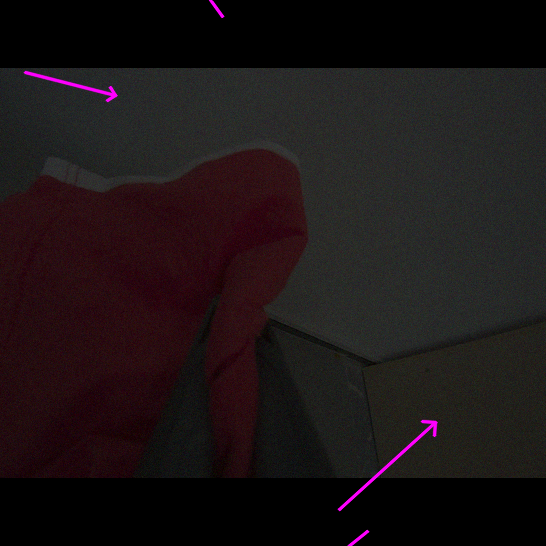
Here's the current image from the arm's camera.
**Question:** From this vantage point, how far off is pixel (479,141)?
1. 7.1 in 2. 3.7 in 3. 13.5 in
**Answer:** 3

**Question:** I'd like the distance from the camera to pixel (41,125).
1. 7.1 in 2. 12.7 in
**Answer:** 2

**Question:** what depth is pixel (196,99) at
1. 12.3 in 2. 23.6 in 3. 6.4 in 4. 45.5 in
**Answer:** 1

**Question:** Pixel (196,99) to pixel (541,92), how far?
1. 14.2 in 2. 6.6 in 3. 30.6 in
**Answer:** 1

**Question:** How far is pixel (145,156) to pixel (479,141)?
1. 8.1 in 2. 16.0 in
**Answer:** 2

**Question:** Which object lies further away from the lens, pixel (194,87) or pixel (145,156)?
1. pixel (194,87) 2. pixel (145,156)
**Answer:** 2

